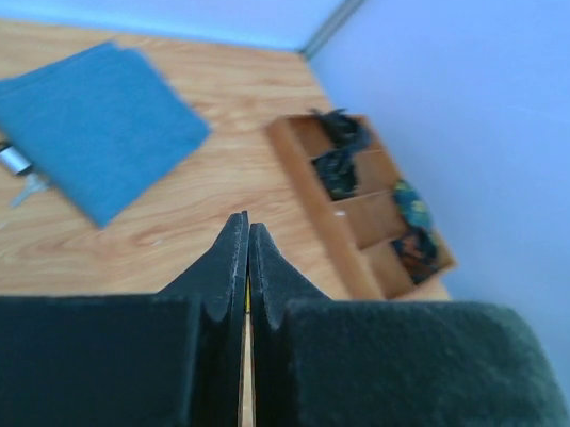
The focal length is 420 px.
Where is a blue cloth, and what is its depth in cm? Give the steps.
Location: (95, 117)
Endpoints: (46, 66), (153, 181)
Size in the image = sqrt((153 - 46)^2 + (181 - 66)^2) = 157 px
Actual size ≈ 20.4 cm
Depth = focal length * actual size / size in the image = 420 * 20.4 / 157 = 54.6 cm
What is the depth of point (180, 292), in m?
0.081
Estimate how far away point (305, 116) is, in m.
0.740
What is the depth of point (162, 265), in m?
0.485
